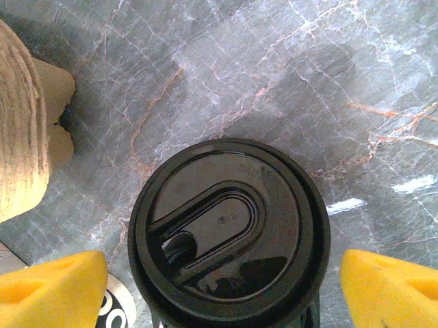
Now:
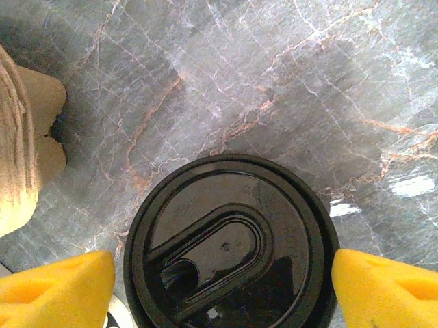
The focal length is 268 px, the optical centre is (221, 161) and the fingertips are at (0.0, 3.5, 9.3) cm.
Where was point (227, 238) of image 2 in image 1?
[223, 212]
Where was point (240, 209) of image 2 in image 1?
[236, 186]
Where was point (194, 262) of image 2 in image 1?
[192, 234]
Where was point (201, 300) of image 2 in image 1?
[199, 266]
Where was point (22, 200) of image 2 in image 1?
[35, 181]
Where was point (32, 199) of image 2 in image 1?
[43, 180]
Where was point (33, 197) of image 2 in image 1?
[45, 178]
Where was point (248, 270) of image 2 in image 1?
[243, 240]
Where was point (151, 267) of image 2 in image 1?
[153, 237]
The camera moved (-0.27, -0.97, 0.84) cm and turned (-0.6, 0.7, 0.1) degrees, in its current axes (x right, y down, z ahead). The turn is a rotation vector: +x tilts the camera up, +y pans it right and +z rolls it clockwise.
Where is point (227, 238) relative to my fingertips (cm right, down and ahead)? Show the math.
Match in image 1: (223, 212)
Lens distortion: small
Without the rotation = (223, 212) rotated by (0.6, -0.7, -0.1) degrees = (220, 209)
Disparity in y = 209 - 238 = -29 px
Pixels from centre = 209 - 161 = 48 px
Depth = (focal length · move down - pixels from centre · move ahead) / disparity = (268 · (-0.97) - 48 · 0.84) / (-29) = (-259.96 - 40.32) / (-29) = -300.28 / (-29) = 10.4 cm
Right of the camera = (x - centre x) · depth / focal length = (227 - 221) · 10.4 / 268 = 0.2 cm
Down from the camera = (y - centre y) · depth / focal length = (238 - 161) · 10.4 / 268 = 3.0 cm
From the fingertips = (right, down, depth) - fingertips = (0.2, 3.0, 10.4) - (0.0, 3.5, 9.3) = (0.2, -0.5, 1.1) cm
Would closing now pinch that exact spot? maybe
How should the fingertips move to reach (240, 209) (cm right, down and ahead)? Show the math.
Match in image 1: (236, 186)
Lens distortion: small
Without the rotation = (236, 186) rotated by (0.6, -0.7, -0.1) degrees = (233, 183)
Disparity in y = 183 - 209 = -26 px
Pixels from centre = 183 - 161 = 22 px
Depth = (focal length · move down - pixels from centre · move ahead) / disparity = (268 · (-0.97) - 22 · 0.84) / (-26) = (-259.96 - 18.48) / (-26) = -278.44 / (-26) = 10.7 cm
Right of the camera = (x - centre x) · depth / focal length = (240 - 221) · 10.7 / 268 = 0.8 cm
Down from the camera = (y - centre y) · depth / focal length = (209 - 161) · 10.7 / 268 = 1.9 cm
From the fingertips = (right, down, depth) - fingertips = (0.8, 1.9, 10.7) - (0.0, 3.5, 9.3) = (0.8, -1.6, 1.4) cm
Would closing now pinch that exact spot? no
